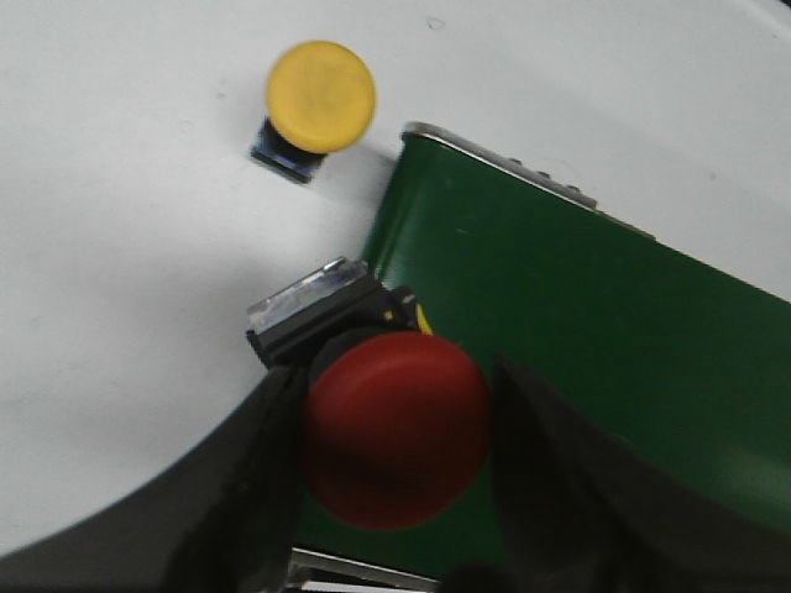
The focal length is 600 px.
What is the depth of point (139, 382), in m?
0.259
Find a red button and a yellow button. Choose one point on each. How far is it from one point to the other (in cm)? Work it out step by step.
Red button: at (397, 426), depth ~ 10.9 cm
Yellow button: at (321, 95), depth ~ 20.6 cm
Gap across the image ~ 9.1 cm
Depth gap = 20.6 - 10.9 = 9.7 cm
Total distance = sqrt(gap across the image**2 + depth gap**2) = sqrt(9.1**2 + 9.7**2) = 13.3 cm
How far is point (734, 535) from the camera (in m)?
0.066
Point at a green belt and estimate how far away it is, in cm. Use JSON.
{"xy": [595, 309], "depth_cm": 24.3}
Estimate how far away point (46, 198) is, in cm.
24.8
